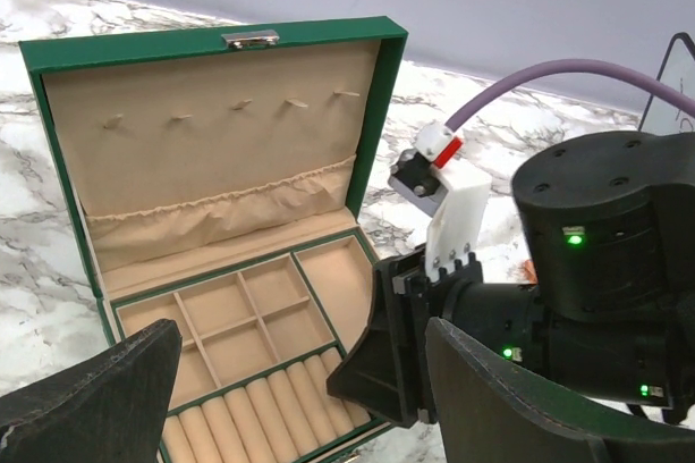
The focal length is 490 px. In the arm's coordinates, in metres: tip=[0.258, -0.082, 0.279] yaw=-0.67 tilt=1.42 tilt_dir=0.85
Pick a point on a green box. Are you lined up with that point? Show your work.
Green box: at (215, 123)
Going straight down, the gripper lands at: (223, 457)
Gap right in the image ≈ -0.035 m
Gap up in the image ≈ 0.184 m
Image right, in the arm's axes = (cos(yaw), sin(yaw)) = (cos(-0.67), sin(-0.67)) = (0.784, -0.621)
Image up, in the arm's axes = (-sin(yaw), cos(yaw)) = (0.621, 0.784)
Move = gap right × image right + gap up × image up = -0.035 × (0.784, -0.621) + 0.184 × (0.621, 0.784) = (0.087, 0.166) m
Target = tip + move = (0.258, -0.082) + (0.087, 0.166) = (0.345, 0.084) m
Length of the move = √(0.087² + 0.166²) = 0.187 m
Lined up (within 0.02 m)? 0.187 ≥ 0.02, so no
